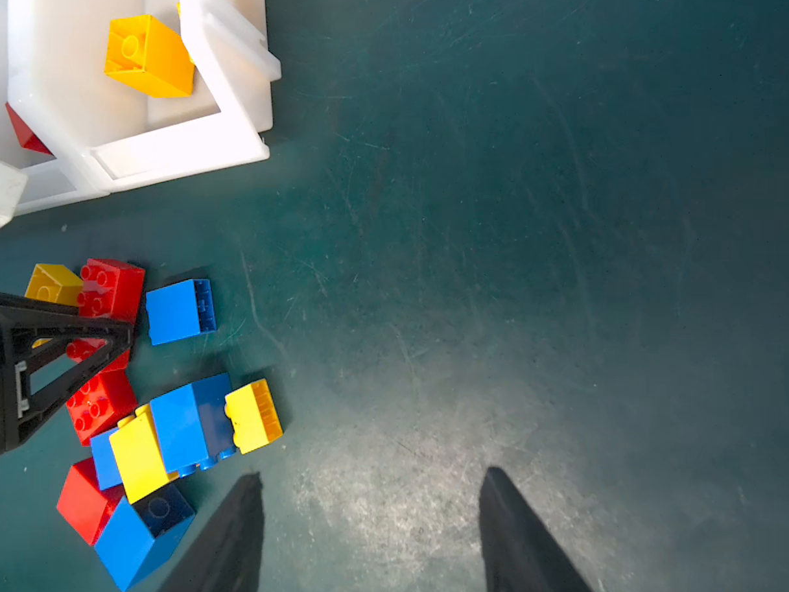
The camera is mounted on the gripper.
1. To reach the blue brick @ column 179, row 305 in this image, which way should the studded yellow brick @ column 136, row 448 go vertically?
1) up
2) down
1)
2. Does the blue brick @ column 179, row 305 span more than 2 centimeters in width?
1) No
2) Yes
2)
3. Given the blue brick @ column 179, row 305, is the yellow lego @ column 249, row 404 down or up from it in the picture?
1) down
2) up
1)
